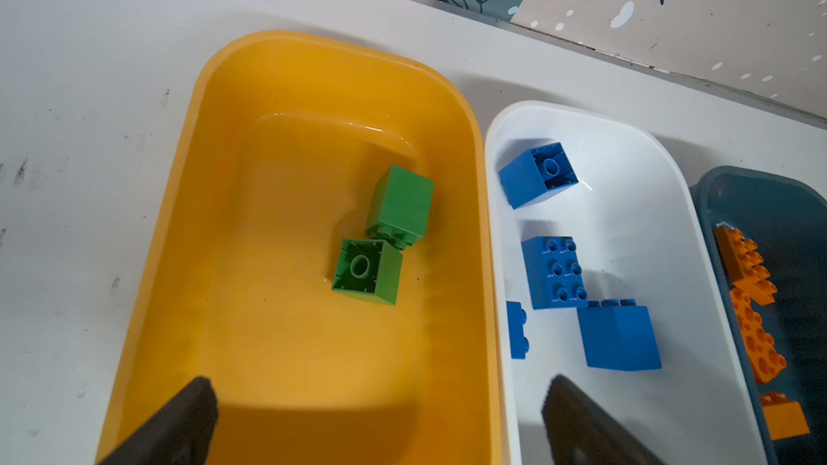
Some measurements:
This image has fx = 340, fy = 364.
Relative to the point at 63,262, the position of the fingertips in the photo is lower.
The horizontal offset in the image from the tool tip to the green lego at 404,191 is 2.0 cm right.
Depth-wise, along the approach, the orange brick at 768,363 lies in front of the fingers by 11.8 cm.
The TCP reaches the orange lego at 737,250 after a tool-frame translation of 32.4 cm right, 9.0 cm down and 18.7 cm forward.
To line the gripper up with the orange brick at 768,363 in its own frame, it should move 30.6 cm right and 14.1 cm down.
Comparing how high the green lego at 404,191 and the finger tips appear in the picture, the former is higher.
